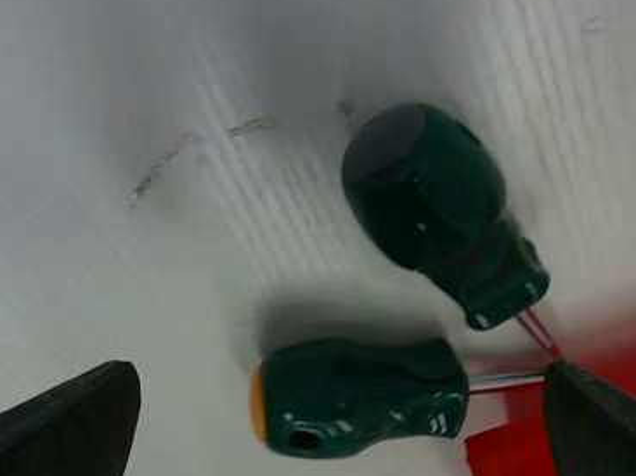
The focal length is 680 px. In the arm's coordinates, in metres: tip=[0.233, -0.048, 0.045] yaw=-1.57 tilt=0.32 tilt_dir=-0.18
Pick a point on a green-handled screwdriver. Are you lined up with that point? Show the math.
Green-handled screwdriver: pixel (330, 397)
Spot straight below the gripper: (333, 271)
Error right in the image ≈ -0.002 m
Error up in the image ≈ -0.023 m
Image right, in the arm's axes = (cos(yaw), sin(yaw)) = (cos(-1.57), sin(-1.57)) = (0.001, -1.000)
Image up, in the arm's axes = (-sin(yaw), cos(yaw)) = (1.000, 0.001)
Move = error right × image right + error up × image up = -0.002 × (0.001, -1.000) + (-0.023) × (1.000, 0.001) = (-0.023, 0.002) m
Target = tip + move = (0.233, -0.048) + (-0.023, 0.002) = (0.210, -0.046) m
Distance to move = √((-0.023)² + 0.002²) = 0.023 m
Lined up (within 0.02 m)? 0.023 ≥ 0.02, so no
